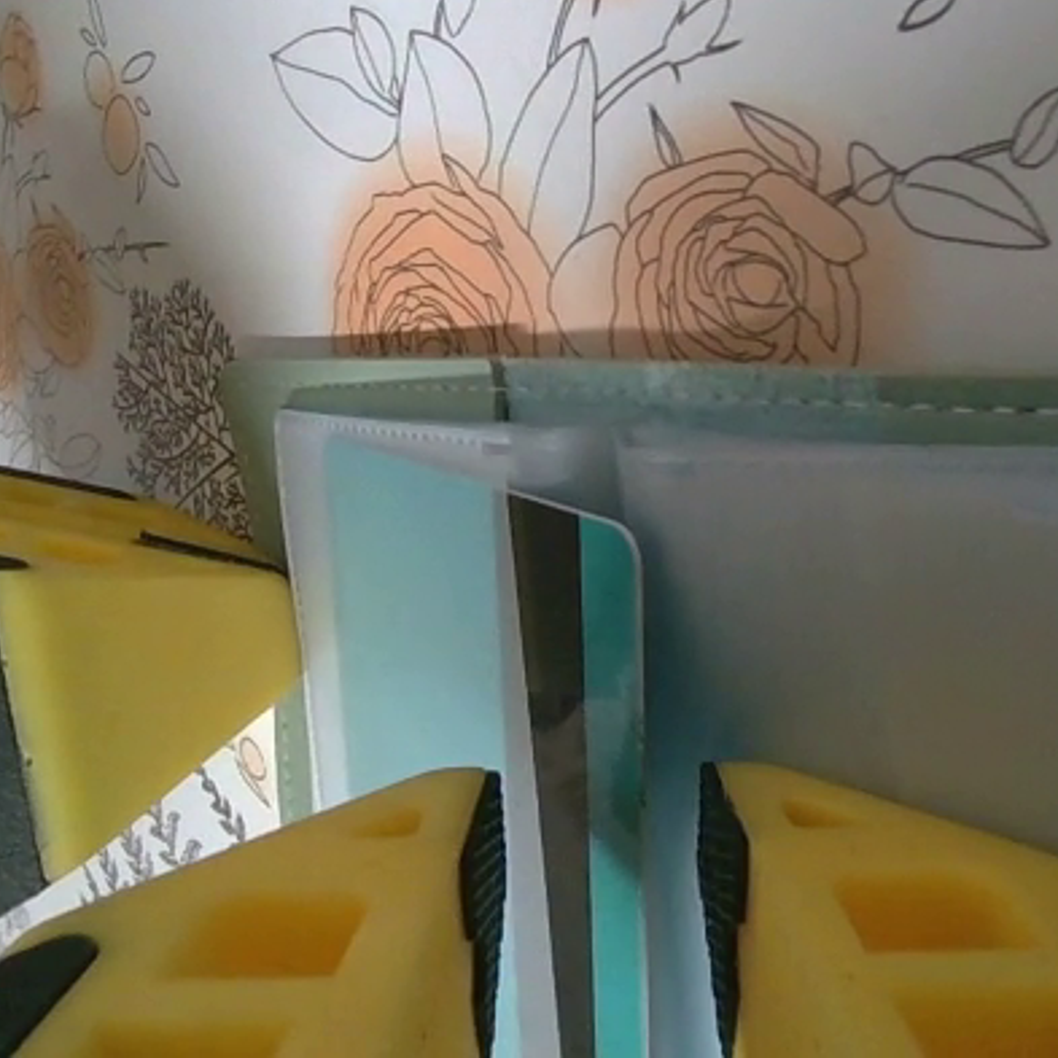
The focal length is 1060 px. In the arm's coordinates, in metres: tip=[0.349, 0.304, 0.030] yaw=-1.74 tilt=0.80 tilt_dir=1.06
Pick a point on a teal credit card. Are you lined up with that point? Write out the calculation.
Teal credit card: pixel (607, 658)
Spot straight below the gripper: (615, 804)
Error right in the image ≈ -0.002 m
Error up in the image ≈ 0.013 m
Image right, in the arm's axes = (cos(yaw), sin(yaw)) = (cos(-1.74), sin(-1.74)) = (-0.168, -0.986)
Image up, in the arm's axes = (-sin(yaw), cos(yaw)) = (0.986, -0.168)
Move = error right × image right + error up × image up = -0.002 × (-0.168, -0.986) + 0.013 × (0.986, -0.168) = (0.013, 0.000) m
Target = tip + move = (0.349, 0.304) + (0.013, 0.000) = (0.362, 0.304) m
Distance to move = √(0.013² + 0.000²) = 0.013 m
Lined up (within 0.02 m)? 0.013 < 0.02, so yes
